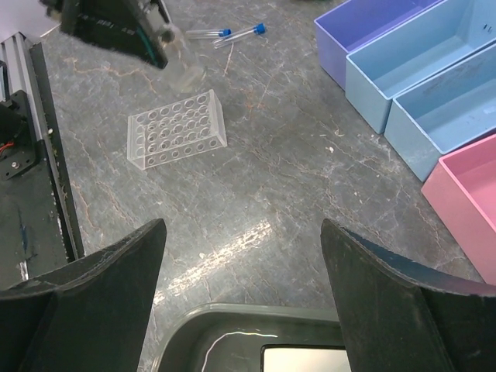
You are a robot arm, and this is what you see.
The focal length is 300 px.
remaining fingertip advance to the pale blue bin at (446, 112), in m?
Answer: 0.207
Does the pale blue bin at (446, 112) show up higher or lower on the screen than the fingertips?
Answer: higher
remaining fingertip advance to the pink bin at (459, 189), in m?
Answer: 0.079
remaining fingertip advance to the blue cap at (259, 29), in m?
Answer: 0.418
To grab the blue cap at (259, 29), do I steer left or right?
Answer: right
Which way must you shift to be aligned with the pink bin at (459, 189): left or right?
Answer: right
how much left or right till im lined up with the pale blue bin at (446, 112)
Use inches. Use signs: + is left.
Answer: -9.2
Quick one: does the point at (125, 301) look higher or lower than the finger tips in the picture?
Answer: lower
